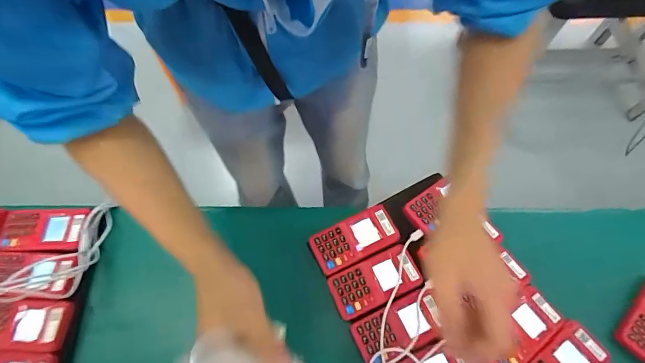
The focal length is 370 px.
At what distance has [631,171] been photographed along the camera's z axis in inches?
69.58

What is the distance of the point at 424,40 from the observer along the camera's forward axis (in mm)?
1219

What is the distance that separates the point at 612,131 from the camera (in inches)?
71.85

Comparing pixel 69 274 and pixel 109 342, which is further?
pixel 109 342

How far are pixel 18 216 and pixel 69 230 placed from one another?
3.32 inches

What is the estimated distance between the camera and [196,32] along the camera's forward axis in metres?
0.440

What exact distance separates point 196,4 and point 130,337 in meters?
0.524

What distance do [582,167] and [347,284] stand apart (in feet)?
6.514

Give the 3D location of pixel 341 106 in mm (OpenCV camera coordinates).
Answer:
(37, -147, 716)

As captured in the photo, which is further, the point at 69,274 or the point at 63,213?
the point at 63,213

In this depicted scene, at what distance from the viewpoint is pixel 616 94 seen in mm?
1608

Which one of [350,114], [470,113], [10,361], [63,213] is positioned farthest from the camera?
[350,114]

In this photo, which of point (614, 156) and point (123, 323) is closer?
point (123, 323)

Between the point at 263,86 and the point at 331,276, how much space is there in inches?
11.53

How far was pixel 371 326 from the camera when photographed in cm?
47.9

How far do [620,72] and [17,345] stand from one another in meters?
2.129

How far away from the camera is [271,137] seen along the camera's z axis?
0.717 m

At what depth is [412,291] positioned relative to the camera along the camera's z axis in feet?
1.620

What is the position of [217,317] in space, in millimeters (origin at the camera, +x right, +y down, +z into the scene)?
(-87, 113, 303)

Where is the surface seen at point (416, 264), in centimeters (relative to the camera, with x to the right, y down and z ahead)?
(13.1, 11.6, 51.1)

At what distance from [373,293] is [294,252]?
0.531ft

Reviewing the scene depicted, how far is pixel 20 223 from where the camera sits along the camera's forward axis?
0.529 metres

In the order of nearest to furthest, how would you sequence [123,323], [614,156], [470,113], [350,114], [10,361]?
1. [470,113]
2. [10,361]
3. [123,323]
4. [350,114]
5. [614,156]
